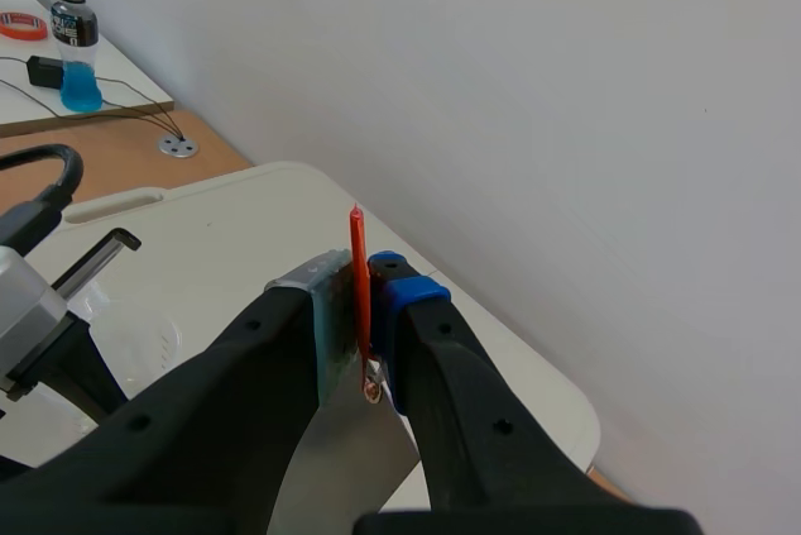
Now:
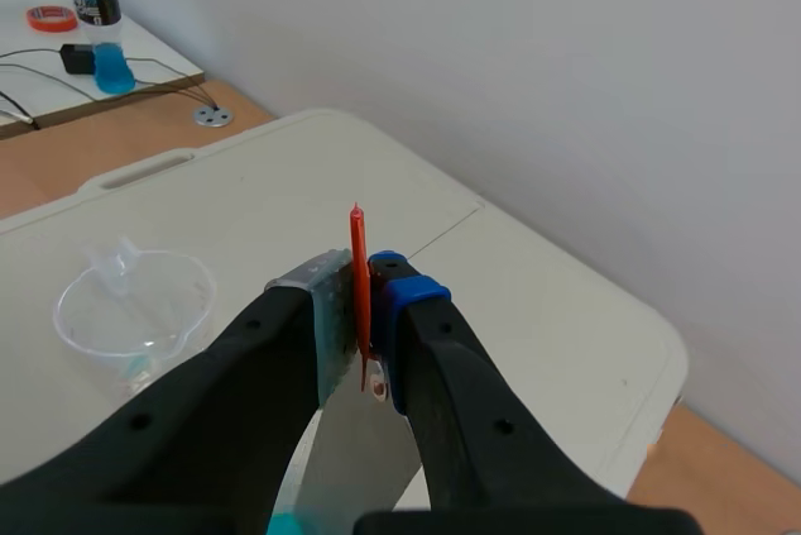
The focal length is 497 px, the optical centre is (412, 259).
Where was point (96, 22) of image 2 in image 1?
[72, 42]
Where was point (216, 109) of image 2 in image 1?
[182, 139]
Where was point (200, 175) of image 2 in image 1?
[167, 217]
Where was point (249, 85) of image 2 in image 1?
[218, 120]
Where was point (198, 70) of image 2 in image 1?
[168, 97]
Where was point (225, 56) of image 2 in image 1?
[197, 89]
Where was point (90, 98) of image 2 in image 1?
[52, 112]
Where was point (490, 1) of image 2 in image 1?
[456, 88]
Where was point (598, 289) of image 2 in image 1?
[528, 359]
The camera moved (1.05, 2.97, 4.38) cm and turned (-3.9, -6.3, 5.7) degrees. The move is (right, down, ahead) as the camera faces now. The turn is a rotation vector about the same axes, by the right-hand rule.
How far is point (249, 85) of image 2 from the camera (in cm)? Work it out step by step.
In image 1: (218, 120)
Lens distortion: small
With the camera's turn undone = (218, 120) rotated by (3.9, 6.3, -5.7) degrees = (261, 106)
Disparity in y = 106 - 85 = 21 px
Pixels from centre = 106 - 259 = -153 px
Depth = (focal length × move down - pixels from centre × move ahead) / disparity = (497 × 2.97 - (-153) × 4.38) / 21 = (1476.09 - (-670.14)) / 21 = 2146.23 / 21 = 102.2 cm
